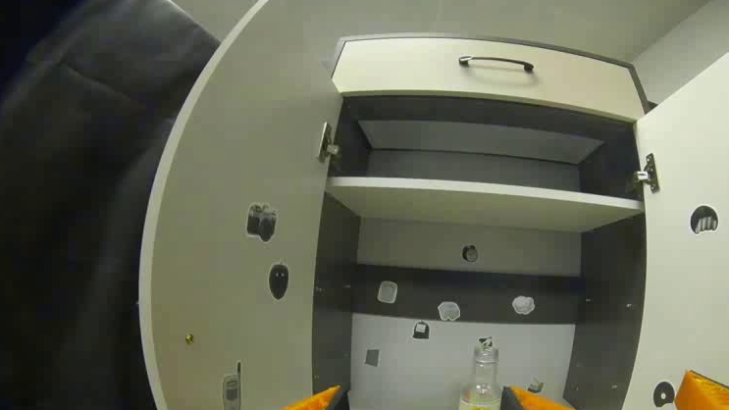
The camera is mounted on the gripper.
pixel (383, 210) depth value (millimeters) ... 570
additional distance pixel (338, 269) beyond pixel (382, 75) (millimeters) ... 87
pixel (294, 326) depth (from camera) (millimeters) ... 326
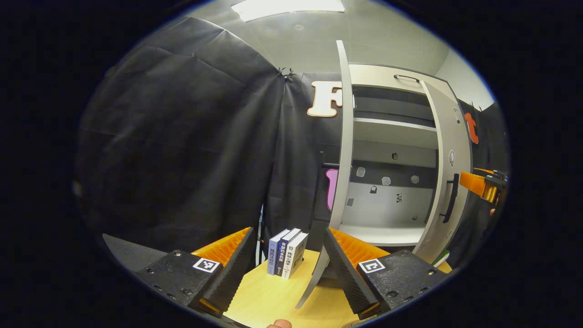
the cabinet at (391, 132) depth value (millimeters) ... 438
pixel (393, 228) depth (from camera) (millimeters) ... 455
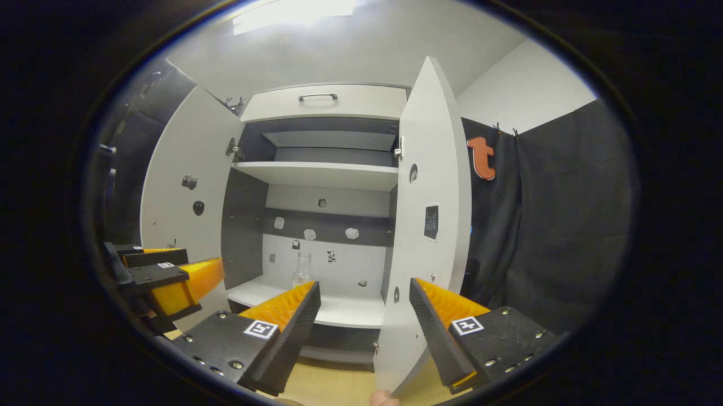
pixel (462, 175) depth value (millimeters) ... 151
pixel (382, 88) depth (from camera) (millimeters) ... 420
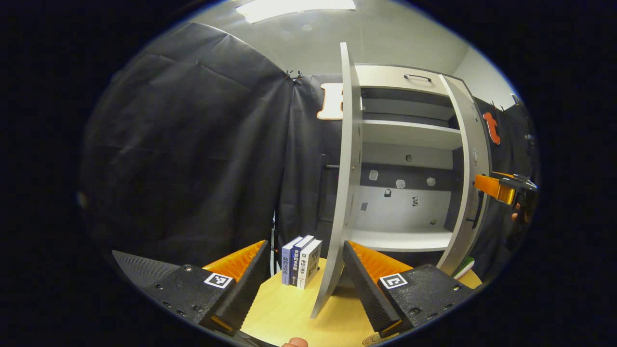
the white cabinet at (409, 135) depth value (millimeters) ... 464
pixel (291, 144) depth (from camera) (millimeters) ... 840
